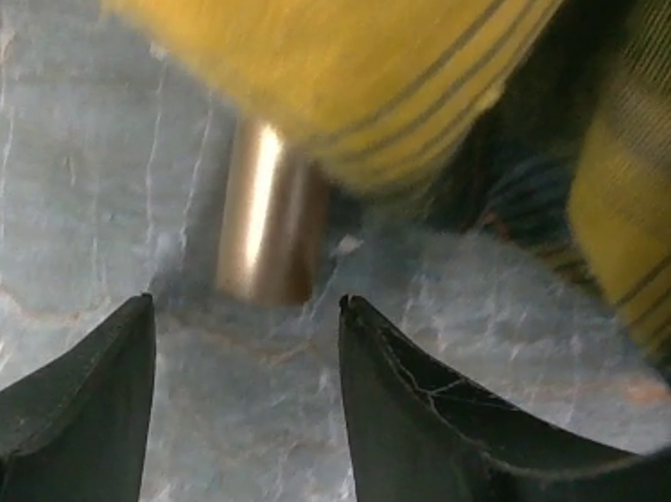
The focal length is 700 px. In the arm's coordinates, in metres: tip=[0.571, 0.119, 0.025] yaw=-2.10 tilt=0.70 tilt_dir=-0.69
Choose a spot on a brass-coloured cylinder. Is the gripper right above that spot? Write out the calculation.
Brass-coloured cylinder: pixel (270, 225)
Spot straight below the gripper: (243, 298)
Offset right in the picture ≈ 0.003 m
Offset up in the picture ≈ 0.021 m
Picture right, in the arm's axes = (cos(yaw), sin(yaw)) = (cos(-2.10), sin(-2.10)) = (-0.505, -0.863)
Picture up, in the arm's axes = (-sin(yaw), cos(yaw)) = (0.863, -0.505)
Move = offset right × picture right + offset up × picture up = 0.003 × (-0.505, -0.863) + 0.021 × (0.863, -0.505) = (0.017, -0.013) m
New position = tip + move = (0.571, 0.119) + (0.017, -0.013) = (0.588, 0.106) m
Length of the move = √(0.017² + (-0.013)²) = 0.021 m
Lined up (within 0.02 m)? 0.021 ≥ 0.02, so no
